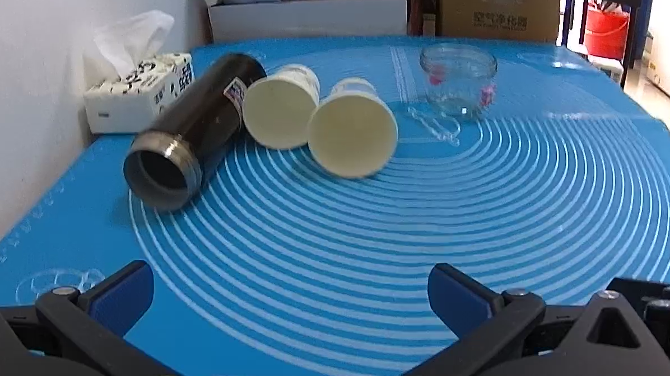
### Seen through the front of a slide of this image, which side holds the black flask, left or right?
Left.

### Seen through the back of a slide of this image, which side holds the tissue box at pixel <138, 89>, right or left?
Right.

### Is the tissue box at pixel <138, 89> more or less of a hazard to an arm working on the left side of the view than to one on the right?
More.

